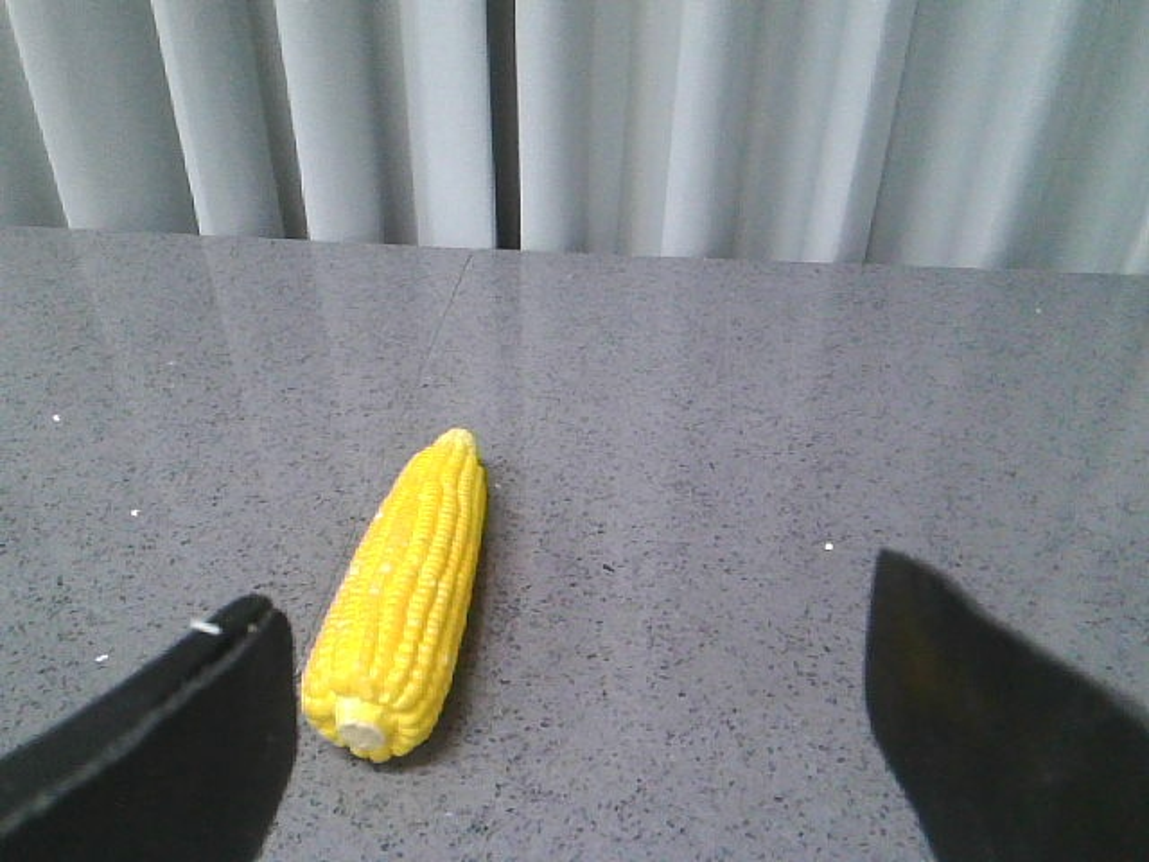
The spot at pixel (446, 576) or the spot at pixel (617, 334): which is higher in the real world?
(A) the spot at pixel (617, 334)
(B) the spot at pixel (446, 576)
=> (B) the spot at pixel (446, 576)
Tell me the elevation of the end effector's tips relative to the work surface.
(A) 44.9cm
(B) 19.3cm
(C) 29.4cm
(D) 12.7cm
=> (B) 19.3cm
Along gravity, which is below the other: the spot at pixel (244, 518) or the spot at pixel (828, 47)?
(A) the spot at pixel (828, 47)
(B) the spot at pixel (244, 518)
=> (B) the spot at pixel (244, 518)
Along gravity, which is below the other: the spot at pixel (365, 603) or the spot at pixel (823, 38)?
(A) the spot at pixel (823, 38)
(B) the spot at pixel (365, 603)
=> (B) the spot at pixel (365, 603)
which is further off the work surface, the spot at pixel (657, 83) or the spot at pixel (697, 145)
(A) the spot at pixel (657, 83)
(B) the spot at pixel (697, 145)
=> (A) the spot at pixel (657, 83)
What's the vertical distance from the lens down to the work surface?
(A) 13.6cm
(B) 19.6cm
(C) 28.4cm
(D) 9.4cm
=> (C) 28.4cm
